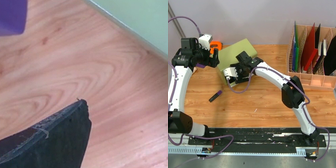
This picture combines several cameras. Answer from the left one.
Input: Could you check if pixel (x=75, y=96) is closer to the camera than 7in?
A) No B) Yes
Output: A
Input: depth of pixel (x=10, y=106)
A) 25.6in B) 18.0in
Output: B
Input: How much distance separates the camera from pixel (x=161, y=21)?
A) 8.6in B) 12.9in
Output: A
